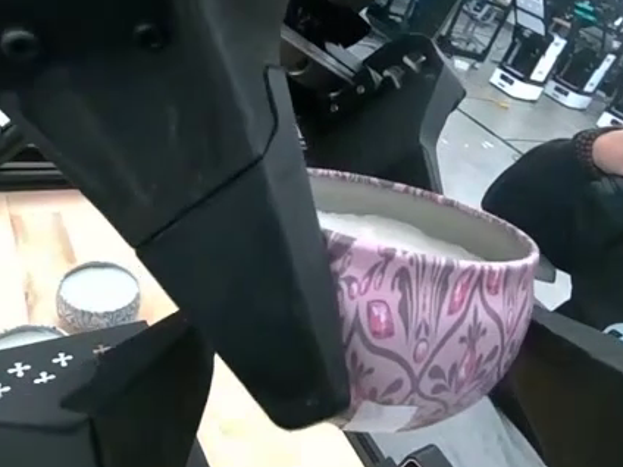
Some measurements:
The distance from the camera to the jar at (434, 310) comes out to 3.0in.
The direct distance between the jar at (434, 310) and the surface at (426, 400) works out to 0.6in.
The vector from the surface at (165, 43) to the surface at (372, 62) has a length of 4.1in.
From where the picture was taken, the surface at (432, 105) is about 5.6in away.
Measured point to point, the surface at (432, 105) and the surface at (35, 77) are 4.2in apart.
